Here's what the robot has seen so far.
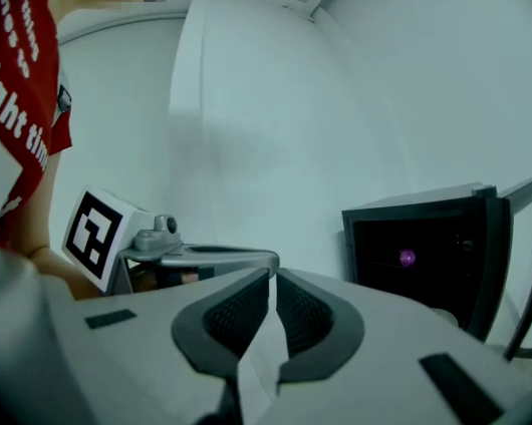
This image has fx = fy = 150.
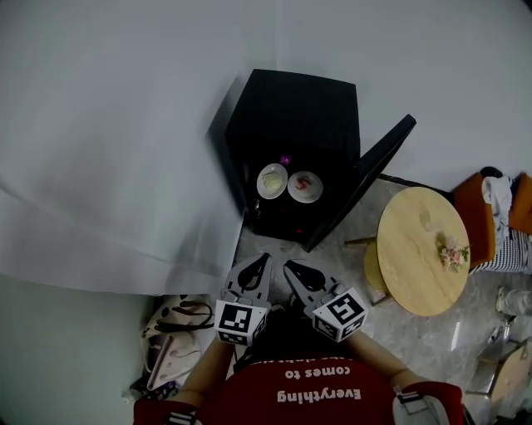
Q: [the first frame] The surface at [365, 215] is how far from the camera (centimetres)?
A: Roughly 36.9 centimeters from the viewpoint.
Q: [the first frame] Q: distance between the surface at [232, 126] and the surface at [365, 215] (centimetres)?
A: 47.8 centimeters
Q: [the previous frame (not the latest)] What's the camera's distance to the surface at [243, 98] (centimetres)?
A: It's about 44.8 centimeters away.
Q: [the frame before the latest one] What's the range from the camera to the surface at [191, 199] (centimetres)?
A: About 37.6 centimeters from the camera.
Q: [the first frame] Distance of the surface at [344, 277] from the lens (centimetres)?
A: Depth: 57.8 centimeters.
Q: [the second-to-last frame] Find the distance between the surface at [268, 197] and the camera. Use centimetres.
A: Looks like 46.4 centimeters.
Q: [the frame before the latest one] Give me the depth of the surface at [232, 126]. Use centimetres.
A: About 43.0 centimeters from the camera.
